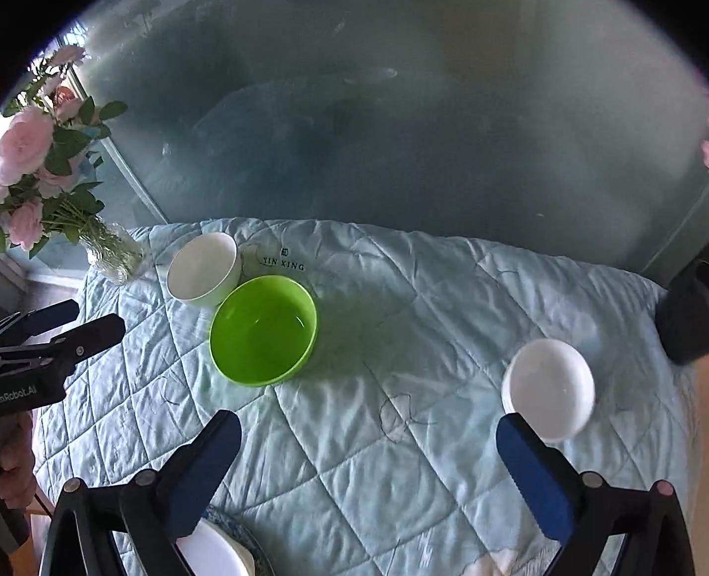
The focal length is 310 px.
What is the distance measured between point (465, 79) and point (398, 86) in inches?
3.48

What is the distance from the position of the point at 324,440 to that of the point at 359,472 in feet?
0.164

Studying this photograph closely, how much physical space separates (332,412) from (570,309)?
32.2cm

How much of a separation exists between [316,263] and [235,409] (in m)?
0.212

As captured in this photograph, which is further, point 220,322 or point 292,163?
point 292,163

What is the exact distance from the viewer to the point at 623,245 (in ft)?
1.341

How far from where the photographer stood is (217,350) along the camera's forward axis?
0.304 meters

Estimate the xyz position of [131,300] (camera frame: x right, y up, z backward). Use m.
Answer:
(-0.389, -0.010, -0.427)

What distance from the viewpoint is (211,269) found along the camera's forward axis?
43.0 centimetres

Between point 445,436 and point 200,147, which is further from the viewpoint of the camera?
point 200,147

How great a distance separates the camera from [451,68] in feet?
0.972

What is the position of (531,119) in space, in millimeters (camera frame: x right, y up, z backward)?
(233, 237, -315)

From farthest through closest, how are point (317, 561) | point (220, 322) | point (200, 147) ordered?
point (200, 147) → point (220, 322) → point (317, 561)

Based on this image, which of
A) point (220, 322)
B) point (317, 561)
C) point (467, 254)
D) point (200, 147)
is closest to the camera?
point (317, 561)

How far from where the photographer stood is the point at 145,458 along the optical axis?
11.15 inches

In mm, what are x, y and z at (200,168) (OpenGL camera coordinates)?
(-290, 233, -494)

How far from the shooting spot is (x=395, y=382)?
310mm

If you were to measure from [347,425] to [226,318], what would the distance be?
179 millimetres

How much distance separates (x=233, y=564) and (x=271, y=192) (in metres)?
0.567

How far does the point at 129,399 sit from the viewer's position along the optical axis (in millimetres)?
331

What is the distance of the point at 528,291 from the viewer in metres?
0.343

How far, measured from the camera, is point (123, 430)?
12.05 inches
